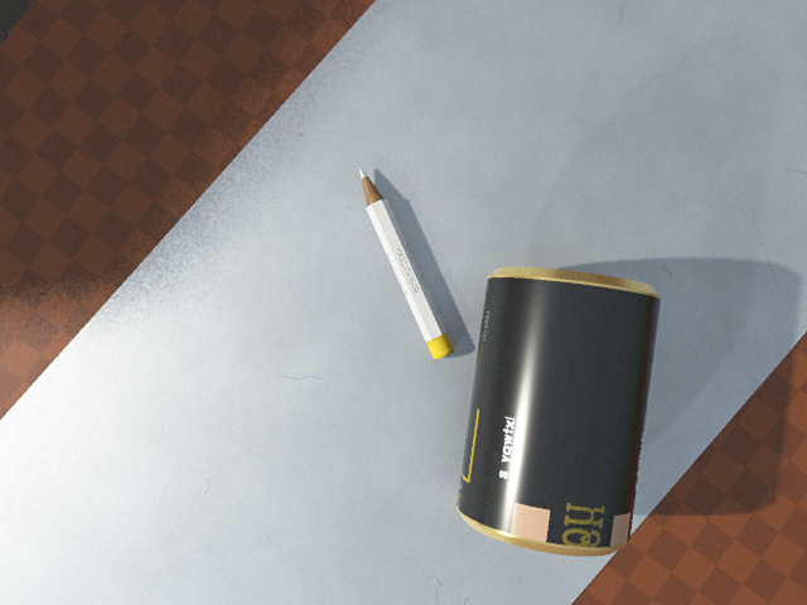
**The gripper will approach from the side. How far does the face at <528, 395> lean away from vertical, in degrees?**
61

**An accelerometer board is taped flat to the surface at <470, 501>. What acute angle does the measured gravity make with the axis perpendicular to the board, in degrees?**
65

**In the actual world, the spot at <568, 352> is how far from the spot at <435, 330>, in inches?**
3

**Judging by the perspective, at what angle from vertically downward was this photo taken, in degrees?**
2

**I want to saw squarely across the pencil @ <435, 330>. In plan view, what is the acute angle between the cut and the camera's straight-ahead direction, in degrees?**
66

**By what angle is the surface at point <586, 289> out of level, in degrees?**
5

